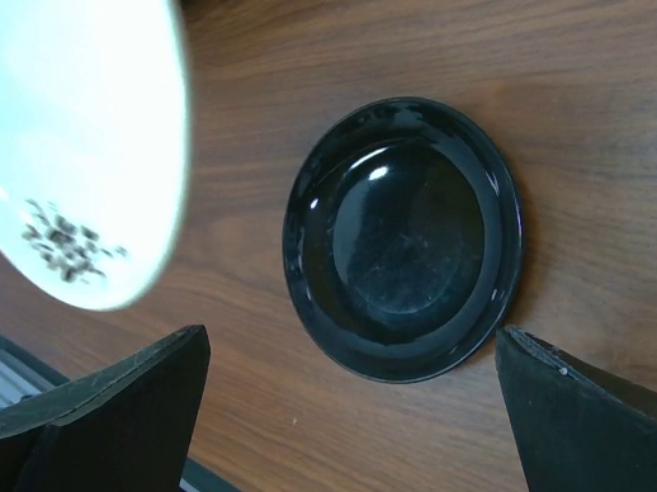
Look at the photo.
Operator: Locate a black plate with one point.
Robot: (403, 239)
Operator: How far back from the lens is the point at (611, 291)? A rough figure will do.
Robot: 21 centimeters
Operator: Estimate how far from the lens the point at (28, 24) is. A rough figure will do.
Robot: 17 centimeters
